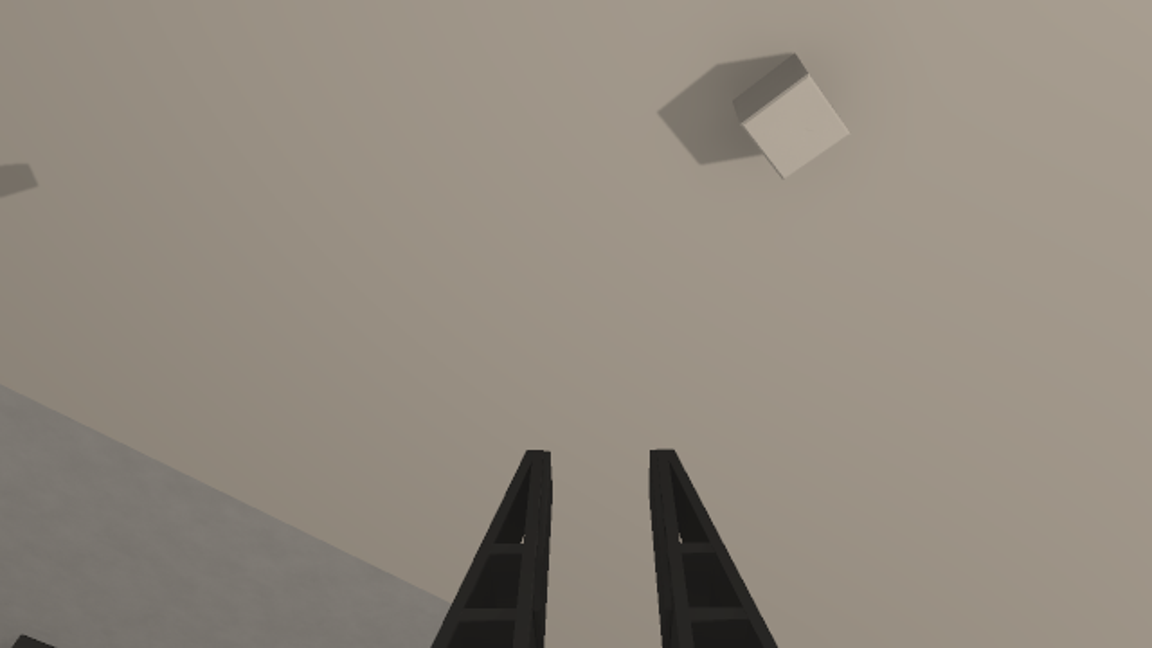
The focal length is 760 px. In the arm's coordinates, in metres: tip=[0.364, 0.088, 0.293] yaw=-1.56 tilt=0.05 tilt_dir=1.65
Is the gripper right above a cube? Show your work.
Cube: pixel (789, 117)
Where the gripper would land: (620, 77)
Error right in the image ≈ 0.059 m
Error up in the image ≈ -0.007 m
Image right, in the arm's axes = (cos(yaw), sin(yaw)) = (cos(-1.56), sin(-1.56)) = (0.011, -1.000)
Image up, in the arm's axes = (-sin(yaw), cos(yaw)) = (1.000, 0.011)
Move = error right × image right + error up × image up = 0.059 × (0.011, -1.000) + (-0.007) × (1.000, 0.011) = (-0.006, -0.059) m
Target = tip + move = (0.364, 0.088) + (-0.006, -0.059) = (0.358, 0.029) m
Distance to move = √((-0.006)² + (-0.059)²) = 0.059 m
Lined up (within 0.02 m)? 0.059 ≥ 0.02, so no
